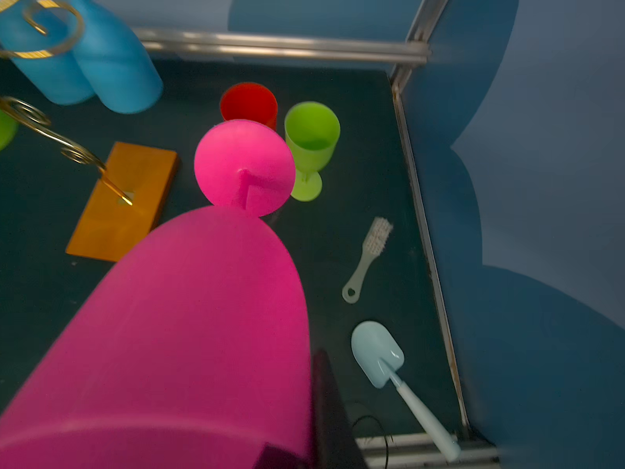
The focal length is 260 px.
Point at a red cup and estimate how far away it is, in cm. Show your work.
Location: (248, 100)
Edge pixels: (221, 98), (277, 109)
Size in the image = sqrt((277 - 221)^2 + (109 - 98)^2) = 57 px
True size ≈ 8.6 cm
Depth = focal length * true size / size in the image = 260 * 8.6 / 57 = 39.2 cm
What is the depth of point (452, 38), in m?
0.50
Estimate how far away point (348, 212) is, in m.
0.53
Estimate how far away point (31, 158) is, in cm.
51.3
